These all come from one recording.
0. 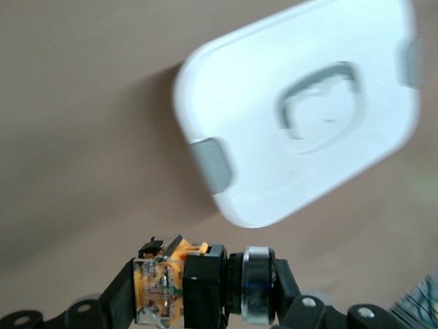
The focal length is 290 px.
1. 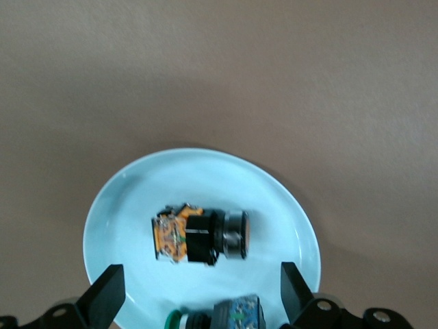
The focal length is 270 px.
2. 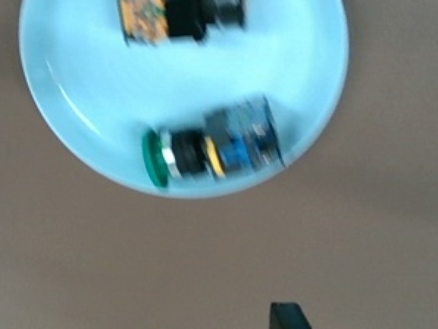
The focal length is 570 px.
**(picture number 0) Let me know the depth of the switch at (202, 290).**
12.7 centimetres

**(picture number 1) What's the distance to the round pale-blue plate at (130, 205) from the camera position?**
21.8 centimetres

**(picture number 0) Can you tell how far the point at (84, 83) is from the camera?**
39.6 centimetres

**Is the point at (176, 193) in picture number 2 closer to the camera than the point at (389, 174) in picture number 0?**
yes

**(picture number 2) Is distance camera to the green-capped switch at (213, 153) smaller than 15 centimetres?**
no

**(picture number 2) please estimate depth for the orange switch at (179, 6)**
29.1 centimetres

